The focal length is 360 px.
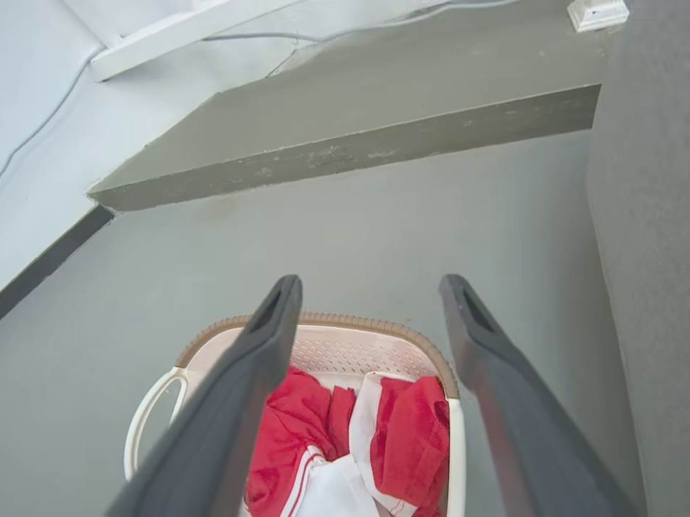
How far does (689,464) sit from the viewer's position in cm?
16.2

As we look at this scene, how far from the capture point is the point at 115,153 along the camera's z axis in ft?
2.565

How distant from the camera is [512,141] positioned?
1.689ft

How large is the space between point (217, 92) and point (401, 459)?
2.753 feet

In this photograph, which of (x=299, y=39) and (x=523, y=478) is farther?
(x=299, y=39)

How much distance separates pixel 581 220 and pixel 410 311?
239 millimetres

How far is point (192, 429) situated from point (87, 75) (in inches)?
33.77

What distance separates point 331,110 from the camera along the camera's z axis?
23.95 inches

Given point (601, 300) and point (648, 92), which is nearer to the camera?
point (648, 92)

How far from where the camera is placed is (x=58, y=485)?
515 mm

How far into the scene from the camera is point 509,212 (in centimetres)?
46.1

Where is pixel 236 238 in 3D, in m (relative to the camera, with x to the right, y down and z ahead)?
(-0.196, -0.037, 0.644)

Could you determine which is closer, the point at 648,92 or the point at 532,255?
the point at 648,92

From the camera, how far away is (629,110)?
22.5 cm

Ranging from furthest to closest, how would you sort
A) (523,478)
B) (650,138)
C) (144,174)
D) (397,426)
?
1. (144,174)
2. (397,426)
3. (650,138)
4. (523,478)

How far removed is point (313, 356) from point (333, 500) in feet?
0.451

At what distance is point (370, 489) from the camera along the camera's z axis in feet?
1.042

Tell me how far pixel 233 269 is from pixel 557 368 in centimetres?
48.9

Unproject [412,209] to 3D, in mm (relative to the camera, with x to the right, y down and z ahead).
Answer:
(104, -74, 525)

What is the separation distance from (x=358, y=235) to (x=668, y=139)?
39.3cm

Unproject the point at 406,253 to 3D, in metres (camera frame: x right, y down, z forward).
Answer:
(0.088, -0.007, 0.491)

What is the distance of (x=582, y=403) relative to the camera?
32.8 centimetres

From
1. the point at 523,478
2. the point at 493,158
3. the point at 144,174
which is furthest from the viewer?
the point at 144,174
